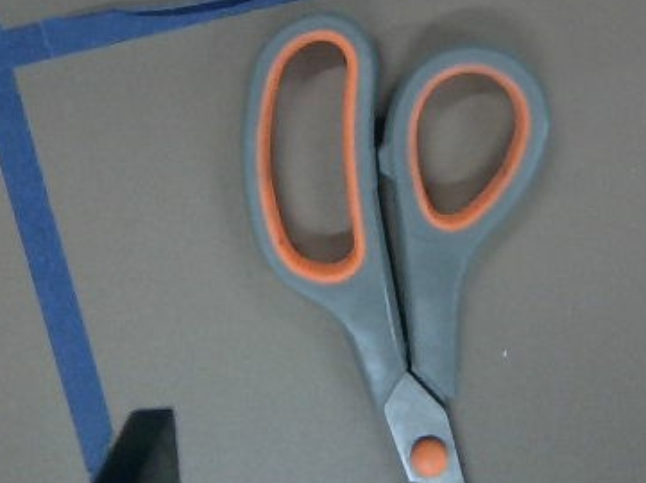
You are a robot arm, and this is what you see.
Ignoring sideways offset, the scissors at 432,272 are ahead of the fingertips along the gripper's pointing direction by 5.5cm.
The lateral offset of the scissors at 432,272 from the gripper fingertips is 0.7cm to the right.
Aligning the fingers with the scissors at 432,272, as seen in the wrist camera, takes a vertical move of 1.3cm up.
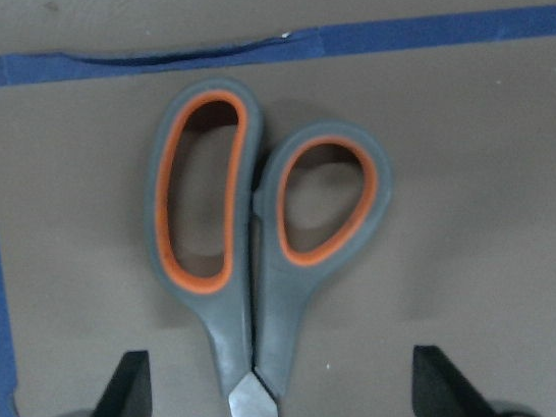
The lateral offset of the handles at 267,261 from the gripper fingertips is 0.4cm to the left.
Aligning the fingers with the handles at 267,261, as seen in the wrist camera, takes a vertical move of 3.6cm up.
